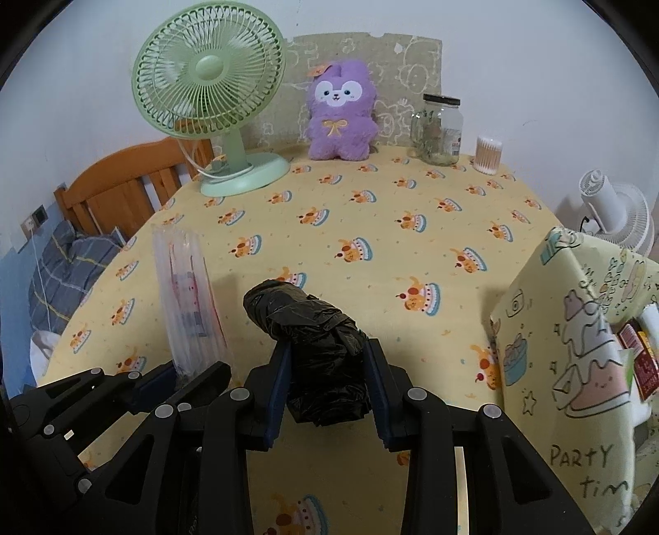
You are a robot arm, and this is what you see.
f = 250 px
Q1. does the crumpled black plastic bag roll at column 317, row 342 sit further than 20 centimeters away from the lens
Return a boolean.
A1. false

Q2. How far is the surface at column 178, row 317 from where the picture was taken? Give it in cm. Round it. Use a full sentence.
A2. The surface at column 178, row 317 lies at roughly 12 centimeters from the camera.

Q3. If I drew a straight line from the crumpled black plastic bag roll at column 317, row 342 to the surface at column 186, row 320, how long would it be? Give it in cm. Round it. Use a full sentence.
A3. distance from the crumpled black plastic bag roll at column 317, row 342 to the surface at column 186, row 320 is roughly 7 centimeters

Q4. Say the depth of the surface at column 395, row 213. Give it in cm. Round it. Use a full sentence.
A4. The distance from the camera to the surface at column 395, row 213 is 29 centimeters.

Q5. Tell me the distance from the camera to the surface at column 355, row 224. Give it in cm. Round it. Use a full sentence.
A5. In camera coordinates, the surface at column 355, row 224 has a depth of 28 centimeters.

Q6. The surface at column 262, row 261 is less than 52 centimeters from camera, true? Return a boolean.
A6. true

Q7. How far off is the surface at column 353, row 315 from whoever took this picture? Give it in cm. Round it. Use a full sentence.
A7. Along the camera's viewing axis, the surface at column 353, row 315 is 19 centimeters out.

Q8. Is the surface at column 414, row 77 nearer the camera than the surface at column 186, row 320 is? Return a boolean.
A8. false

